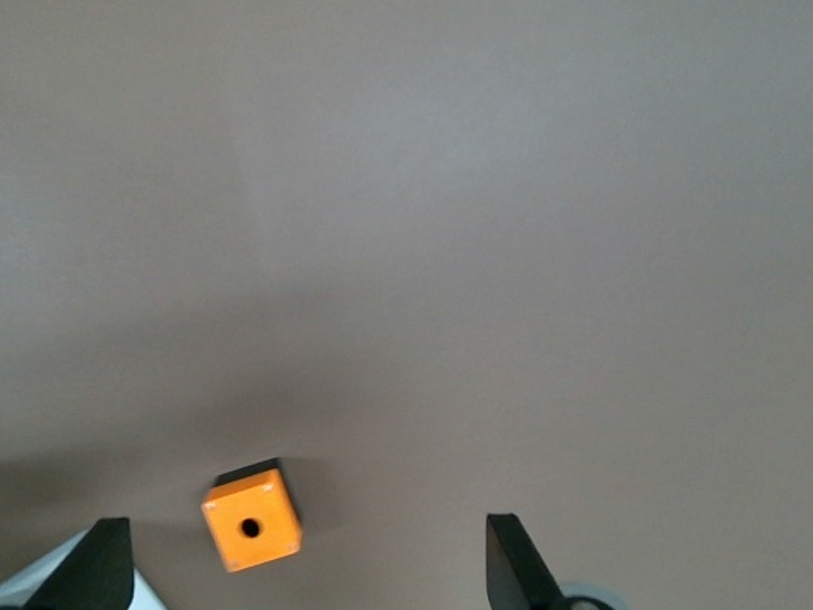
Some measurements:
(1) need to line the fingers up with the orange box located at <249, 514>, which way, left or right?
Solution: Should be left.
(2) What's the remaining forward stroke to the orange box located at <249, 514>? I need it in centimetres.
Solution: Roughly 39.9 cm.
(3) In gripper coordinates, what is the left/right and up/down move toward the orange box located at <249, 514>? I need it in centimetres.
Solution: It's 8.2 cm left and 18.8 cm down.
